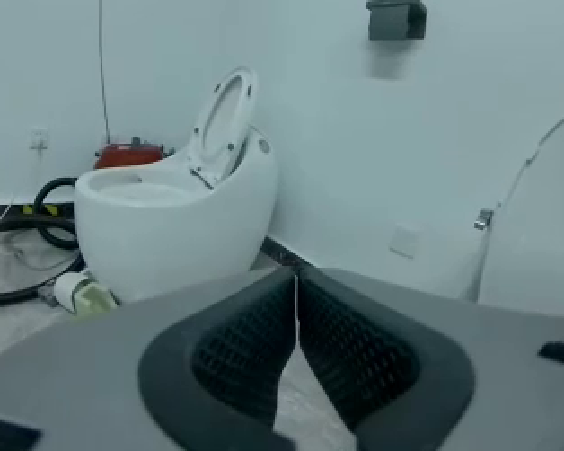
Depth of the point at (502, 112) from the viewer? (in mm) about 596 millimetres
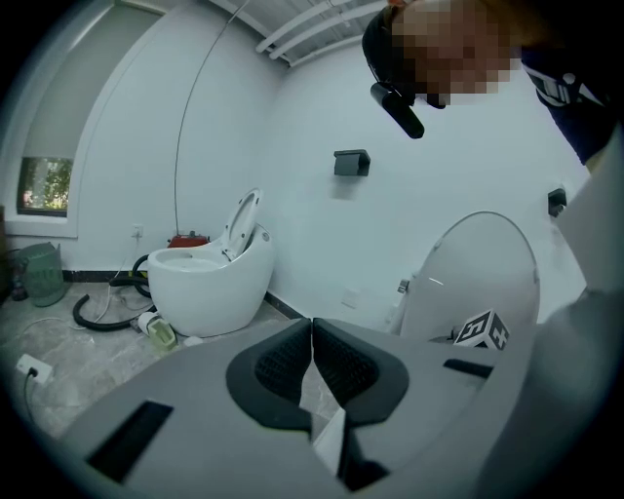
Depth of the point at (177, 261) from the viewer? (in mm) about 684 millimetres
